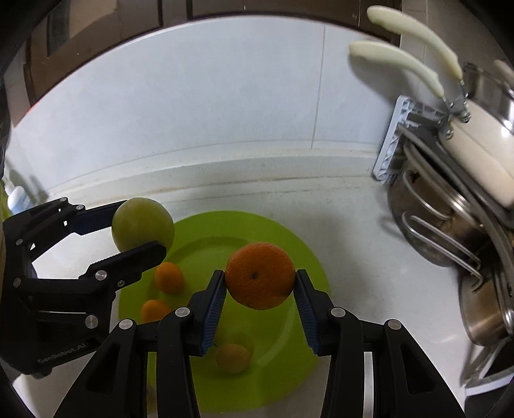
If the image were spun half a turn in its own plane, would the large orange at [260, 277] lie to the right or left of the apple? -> Left.
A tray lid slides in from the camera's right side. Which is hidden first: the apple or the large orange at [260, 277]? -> The large orange.
